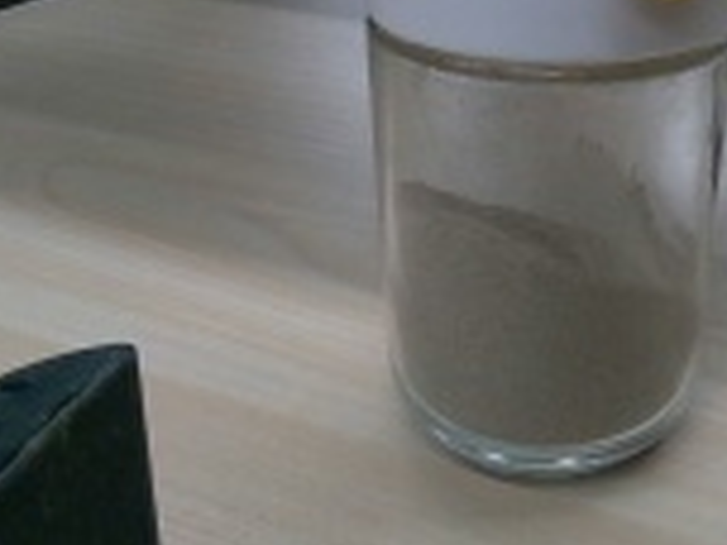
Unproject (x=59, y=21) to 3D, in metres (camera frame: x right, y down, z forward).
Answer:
(-0.130, -0.109, 0.484)

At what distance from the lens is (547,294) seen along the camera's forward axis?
0.184 meters

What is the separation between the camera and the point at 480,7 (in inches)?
6.33

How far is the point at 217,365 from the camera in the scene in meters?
0.248

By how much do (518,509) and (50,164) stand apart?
214 millimetres

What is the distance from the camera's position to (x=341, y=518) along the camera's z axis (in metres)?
0.200

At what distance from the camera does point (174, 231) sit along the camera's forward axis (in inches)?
11.96

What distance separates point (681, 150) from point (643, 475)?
6.8 centimetres

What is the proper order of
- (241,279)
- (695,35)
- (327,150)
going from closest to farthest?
(695,35) → (241,279) → (327,150)

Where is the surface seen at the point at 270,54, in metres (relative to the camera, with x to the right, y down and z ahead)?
(-0.035, -0.086, 0.429)

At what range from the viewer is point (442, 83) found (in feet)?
0.566

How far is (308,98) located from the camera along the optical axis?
387mm

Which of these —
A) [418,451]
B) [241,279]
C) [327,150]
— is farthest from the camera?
[327,150]

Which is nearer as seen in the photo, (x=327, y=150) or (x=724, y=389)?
(x=724, y=389)

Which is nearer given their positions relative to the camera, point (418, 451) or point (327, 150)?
point (418, 451)

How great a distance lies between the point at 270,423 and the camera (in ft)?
0.746

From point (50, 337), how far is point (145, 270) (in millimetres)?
34

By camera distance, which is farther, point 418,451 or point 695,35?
point 418,451

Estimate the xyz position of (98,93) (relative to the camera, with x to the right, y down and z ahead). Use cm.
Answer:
(-9.5, -6.5, 40.2)

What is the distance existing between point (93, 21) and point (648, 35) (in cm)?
36.7

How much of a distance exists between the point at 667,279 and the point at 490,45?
58mm

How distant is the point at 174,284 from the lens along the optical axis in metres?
0.280

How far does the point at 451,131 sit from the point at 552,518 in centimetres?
7.6
